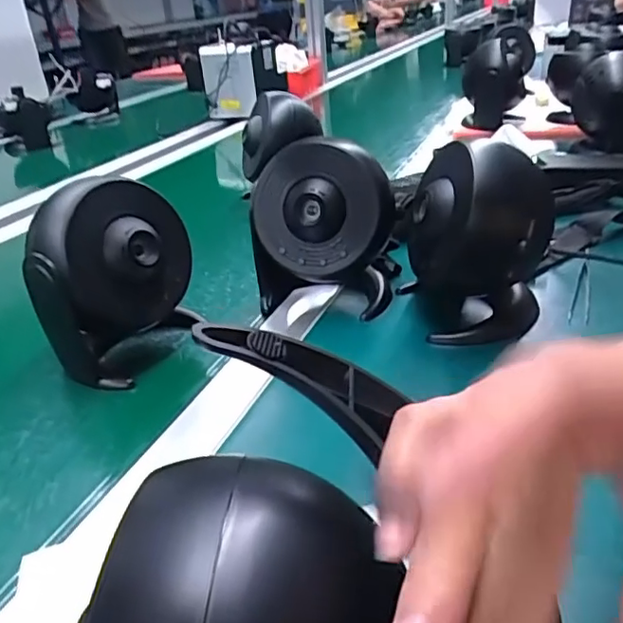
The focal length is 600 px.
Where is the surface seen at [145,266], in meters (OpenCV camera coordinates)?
(-0.118, -0.032, 0.425)

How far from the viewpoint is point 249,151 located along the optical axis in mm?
753

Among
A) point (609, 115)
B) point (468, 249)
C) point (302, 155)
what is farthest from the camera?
point (609, 115)

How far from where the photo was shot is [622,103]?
78.7cm

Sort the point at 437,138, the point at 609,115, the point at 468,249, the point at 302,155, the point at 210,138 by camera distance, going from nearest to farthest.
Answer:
1. the point at 468,249
2. the point at 302,155
3. the point at 609,115
4. the point at 437,138
5. the point at 210,138

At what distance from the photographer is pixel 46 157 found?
1258mm

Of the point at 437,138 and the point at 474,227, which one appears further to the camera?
the point at 437,138

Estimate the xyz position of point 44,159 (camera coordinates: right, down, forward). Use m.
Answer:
(-0.561, -0.318, 1.258)

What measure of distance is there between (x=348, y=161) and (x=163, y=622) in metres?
0.37

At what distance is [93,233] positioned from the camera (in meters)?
0.42

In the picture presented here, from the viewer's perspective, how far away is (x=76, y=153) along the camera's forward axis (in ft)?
5.04

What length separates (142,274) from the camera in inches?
16.84

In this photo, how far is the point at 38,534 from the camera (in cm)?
31.5

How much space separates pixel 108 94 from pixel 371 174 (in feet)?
4.09

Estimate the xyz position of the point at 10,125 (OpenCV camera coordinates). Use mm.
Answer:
(-610, -377, 1219)

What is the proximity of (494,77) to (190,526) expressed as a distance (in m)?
1.02

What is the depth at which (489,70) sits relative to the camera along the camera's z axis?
3.280ft

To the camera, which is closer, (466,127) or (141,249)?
(141,249)

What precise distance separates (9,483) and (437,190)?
0.34m

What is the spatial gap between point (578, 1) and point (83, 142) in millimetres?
2012

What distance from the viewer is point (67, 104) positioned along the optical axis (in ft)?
4.74

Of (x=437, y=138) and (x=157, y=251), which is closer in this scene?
(x=157, y=251)

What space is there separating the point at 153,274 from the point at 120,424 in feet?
0.35
